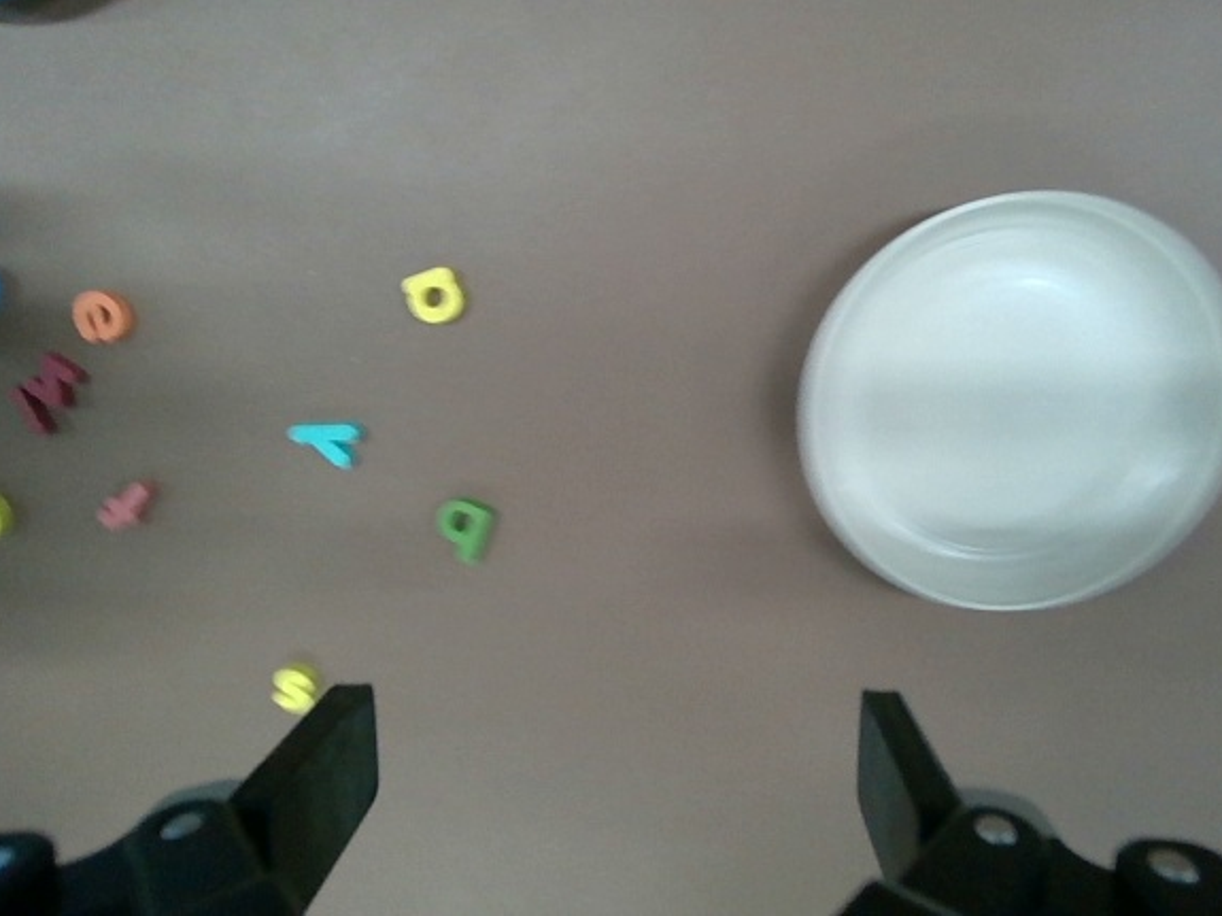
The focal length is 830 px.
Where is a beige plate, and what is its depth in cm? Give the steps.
Position in the image: (1025, 400)
Endpoints: (1025, 192), (1025, 608)
Span in the image = 608 - 192 = 416 px
Physical span ≈ 19.9 cm
Distance = focal length · physical span / span in the image = 830 · 19.9 / 416 = 39.7 cm
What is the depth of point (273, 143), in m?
0.398
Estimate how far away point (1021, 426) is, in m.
0.399
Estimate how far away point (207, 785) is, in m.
0.479
